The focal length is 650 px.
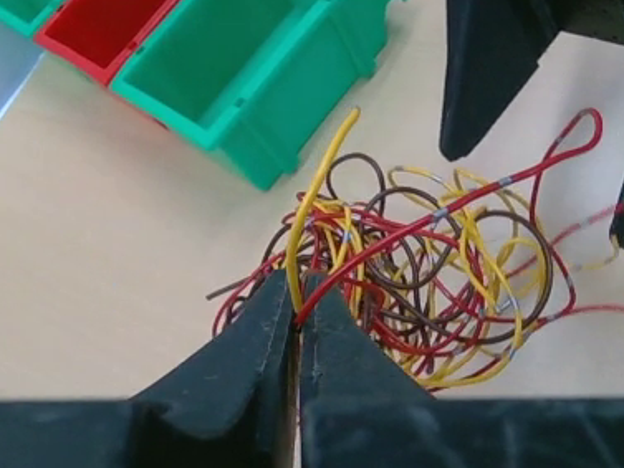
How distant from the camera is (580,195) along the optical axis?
361 mm

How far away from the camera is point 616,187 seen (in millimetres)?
355

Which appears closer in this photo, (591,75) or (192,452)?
(192,452)

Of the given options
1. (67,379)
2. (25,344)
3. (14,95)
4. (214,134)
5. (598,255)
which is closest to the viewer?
(598,255)

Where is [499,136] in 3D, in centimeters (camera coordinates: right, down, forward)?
(11.7, -6.1, 39.9)

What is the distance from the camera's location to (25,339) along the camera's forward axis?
0.486 metres

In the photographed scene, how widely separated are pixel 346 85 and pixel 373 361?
15.24 inches

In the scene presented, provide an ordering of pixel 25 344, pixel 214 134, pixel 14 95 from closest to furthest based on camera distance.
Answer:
pixel 214 134
pixel 25 344
pixel 14 95

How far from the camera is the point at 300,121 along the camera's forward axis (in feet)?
1.447

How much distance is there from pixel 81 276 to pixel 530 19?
367mm

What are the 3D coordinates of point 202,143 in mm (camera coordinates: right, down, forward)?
(-65, -55, 387)

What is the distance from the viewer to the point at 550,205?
36.6 cm

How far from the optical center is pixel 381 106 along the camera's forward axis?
0.445 m

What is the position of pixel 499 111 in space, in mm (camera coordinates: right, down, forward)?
(82, -54, 280)

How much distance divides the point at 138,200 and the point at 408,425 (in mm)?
491

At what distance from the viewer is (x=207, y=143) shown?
1.263 feet

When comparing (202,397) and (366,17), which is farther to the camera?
(366,17)

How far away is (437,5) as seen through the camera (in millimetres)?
466

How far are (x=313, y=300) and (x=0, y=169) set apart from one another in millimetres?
554

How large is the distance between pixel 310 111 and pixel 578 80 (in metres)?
0.174

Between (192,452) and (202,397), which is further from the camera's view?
(202,397)

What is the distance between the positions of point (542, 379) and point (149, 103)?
0.290 meters

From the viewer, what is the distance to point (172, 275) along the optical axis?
1.497 ft
